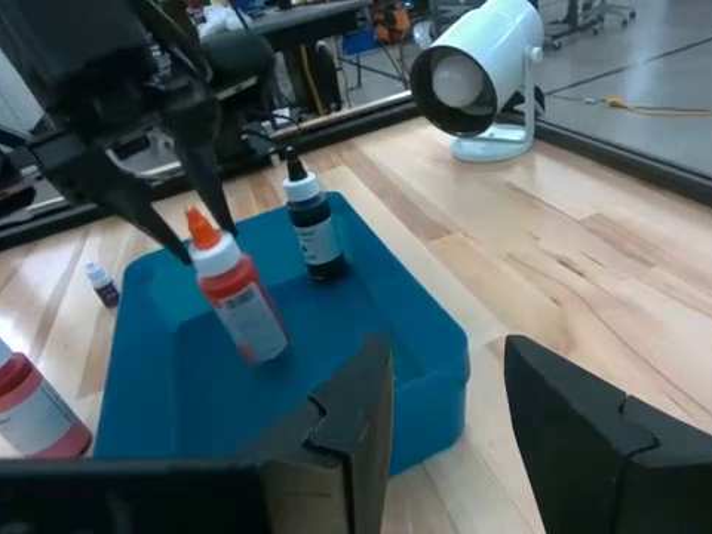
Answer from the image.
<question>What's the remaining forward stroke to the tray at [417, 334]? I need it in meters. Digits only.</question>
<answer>0.187</answer>
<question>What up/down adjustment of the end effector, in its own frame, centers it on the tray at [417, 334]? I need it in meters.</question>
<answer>0.096 down</answer>
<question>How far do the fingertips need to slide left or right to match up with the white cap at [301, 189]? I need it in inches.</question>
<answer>3.6 to the left</answer>
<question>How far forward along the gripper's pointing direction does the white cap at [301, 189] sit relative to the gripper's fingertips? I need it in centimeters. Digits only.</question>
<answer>28.5</answer>
